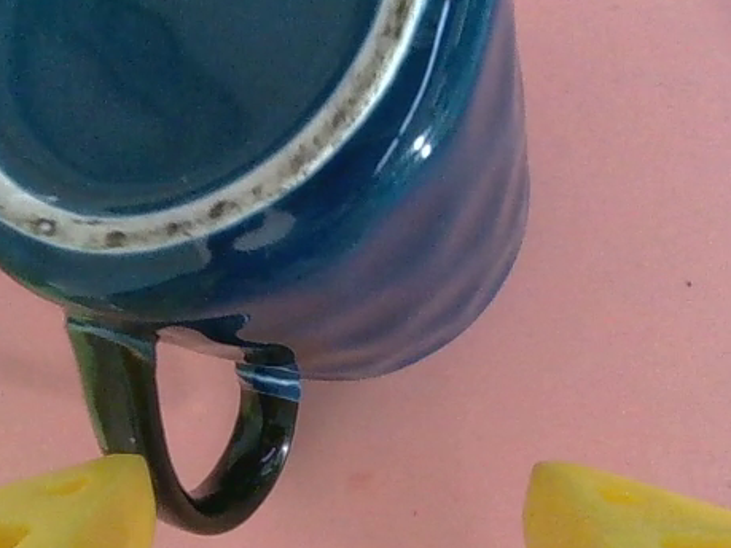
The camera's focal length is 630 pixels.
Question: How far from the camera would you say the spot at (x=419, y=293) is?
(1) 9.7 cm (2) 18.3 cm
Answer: (1)

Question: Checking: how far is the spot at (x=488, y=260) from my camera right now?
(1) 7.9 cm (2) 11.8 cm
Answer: (2)

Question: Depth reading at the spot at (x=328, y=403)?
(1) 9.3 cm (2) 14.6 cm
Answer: (2)

